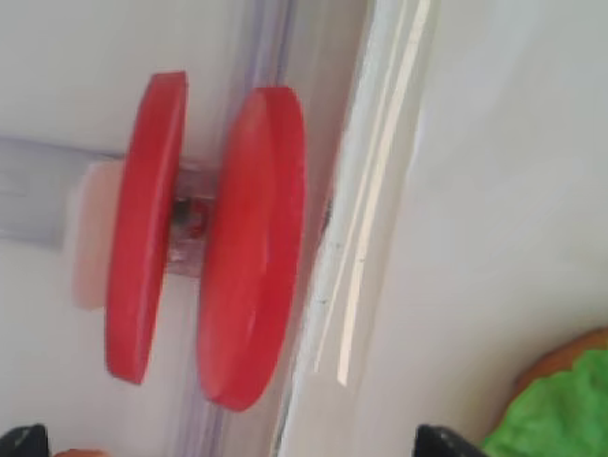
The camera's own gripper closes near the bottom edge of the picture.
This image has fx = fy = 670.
> The tomato slice at column 254, row 238: lateral and vertical shift needed to align the TCP? Round it.
Move 1 centimeter right and 3 centimeters up.
> Say whether the green lettuce leaf at column 579, row 437 is less than 7 centimeters from the pincer tips. Write 1 for yes and 0 for no.
0
> how much further does the gripper need to advance to be level with the tomato slice at column 254, row 238
Round it.
It's 4 centimeters.
